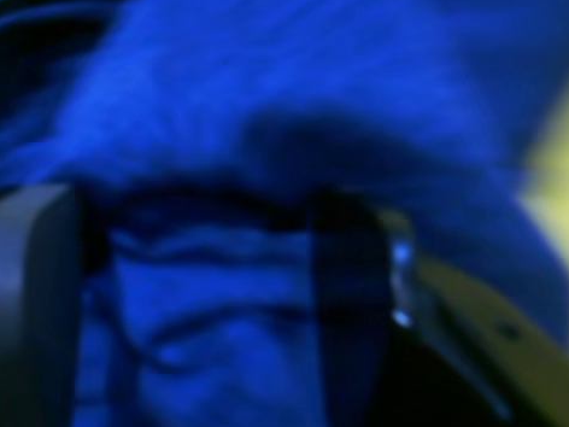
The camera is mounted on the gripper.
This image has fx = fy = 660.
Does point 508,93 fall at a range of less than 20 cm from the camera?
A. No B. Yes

B

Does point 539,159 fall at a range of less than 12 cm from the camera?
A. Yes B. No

B

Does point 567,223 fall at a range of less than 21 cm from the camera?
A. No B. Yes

B

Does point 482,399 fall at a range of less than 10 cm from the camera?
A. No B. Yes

B

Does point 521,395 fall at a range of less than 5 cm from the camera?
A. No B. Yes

A

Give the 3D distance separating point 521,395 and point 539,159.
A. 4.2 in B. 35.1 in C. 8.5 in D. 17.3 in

A

